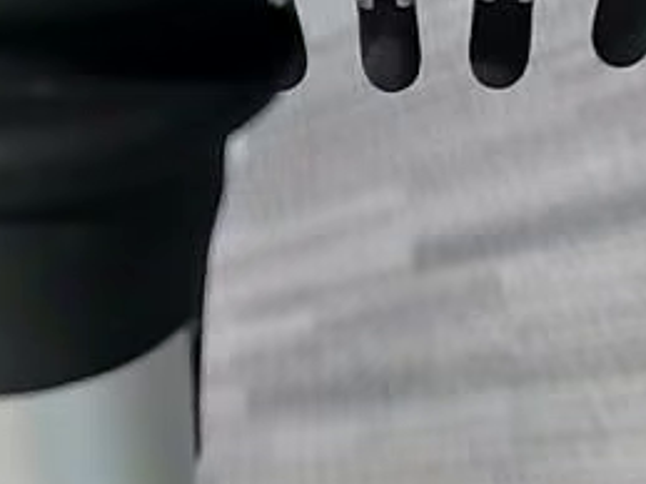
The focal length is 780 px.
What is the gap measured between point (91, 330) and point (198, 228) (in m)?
0.014

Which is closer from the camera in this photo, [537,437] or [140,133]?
[140,133]

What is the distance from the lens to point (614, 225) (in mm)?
653

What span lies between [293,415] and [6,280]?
0.796 meters

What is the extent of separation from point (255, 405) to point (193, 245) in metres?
0.821

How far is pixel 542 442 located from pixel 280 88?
2.099 feet

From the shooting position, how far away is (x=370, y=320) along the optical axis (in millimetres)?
794

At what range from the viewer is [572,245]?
2.210ft

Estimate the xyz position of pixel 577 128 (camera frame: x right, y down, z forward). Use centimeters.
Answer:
(22.9, -10.2, 69.1)

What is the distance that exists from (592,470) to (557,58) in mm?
366

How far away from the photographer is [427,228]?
0.772m

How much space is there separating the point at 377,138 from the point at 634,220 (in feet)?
0.962

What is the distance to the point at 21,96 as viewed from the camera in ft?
0.169

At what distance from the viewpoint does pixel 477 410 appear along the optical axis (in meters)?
0.699

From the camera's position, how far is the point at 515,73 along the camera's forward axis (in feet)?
0.596

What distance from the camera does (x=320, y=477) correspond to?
2.595 ft

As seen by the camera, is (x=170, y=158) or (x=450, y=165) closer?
(x=170, y=158)

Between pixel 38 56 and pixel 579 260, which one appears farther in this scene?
pixel 579 260

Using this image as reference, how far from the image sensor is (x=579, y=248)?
0.668m

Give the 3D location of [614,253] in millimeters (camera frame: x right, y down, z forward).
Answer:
(247, 9, 648)

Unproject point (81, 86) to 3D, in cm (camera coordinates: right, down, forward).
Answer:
(-1.6, -1.0, 5.3)
